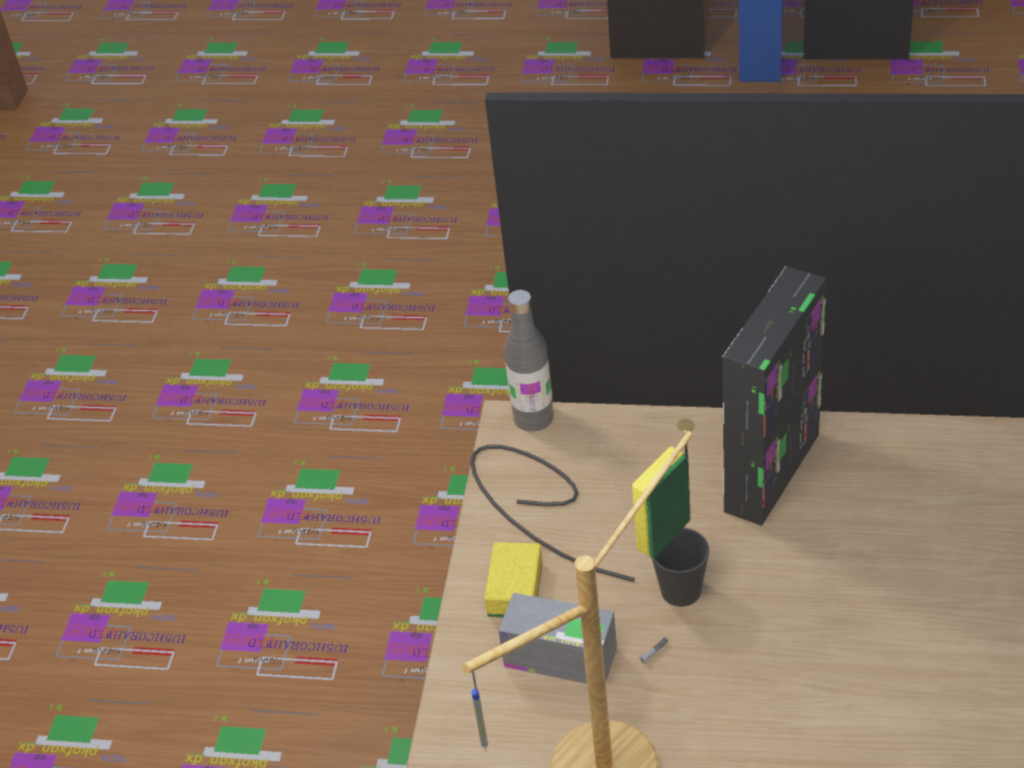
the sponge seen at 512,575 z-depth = 7.2 feet
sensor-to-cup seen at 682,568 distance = 7.3 feet
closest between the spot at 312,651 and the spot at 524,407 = The spot at 524,407
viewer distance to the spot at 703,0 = 13.9 feet
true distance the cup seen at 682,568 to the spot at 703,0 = 7.7 feet
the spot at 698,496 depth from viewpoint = 7.6 feet
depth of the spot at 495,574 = 7.3 feet
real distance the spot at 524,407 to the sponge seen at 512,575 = 1.0 feet
